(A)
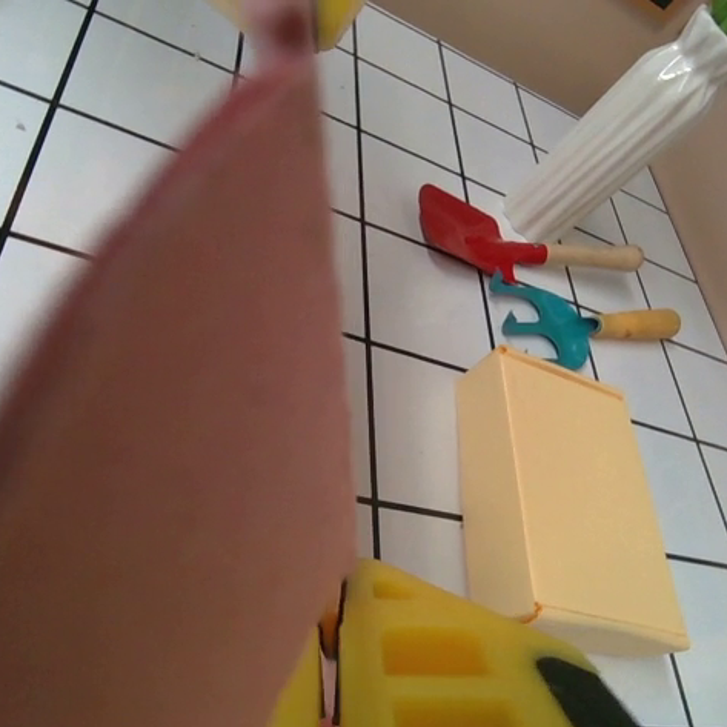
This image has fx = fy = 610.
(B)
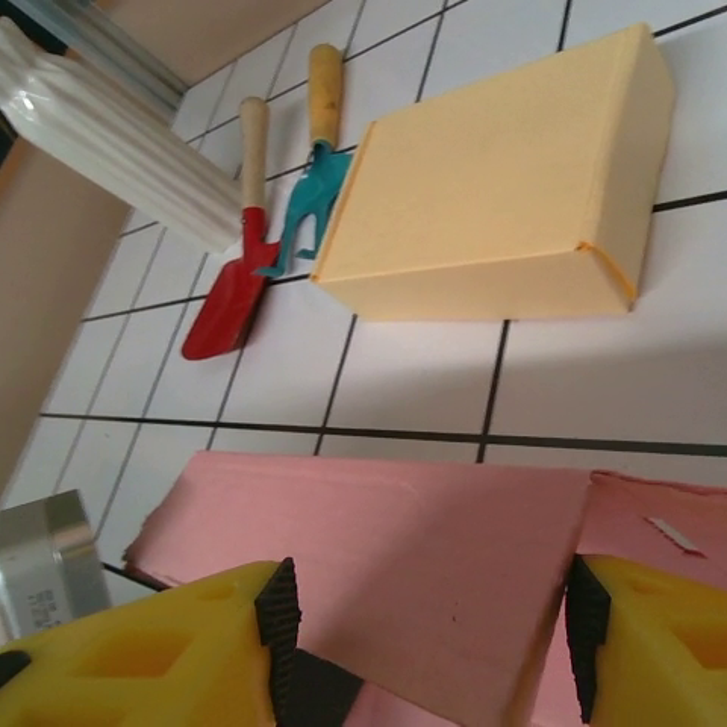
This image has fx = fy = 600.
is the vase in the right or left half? Left
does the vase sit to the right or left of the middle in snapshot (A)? Right
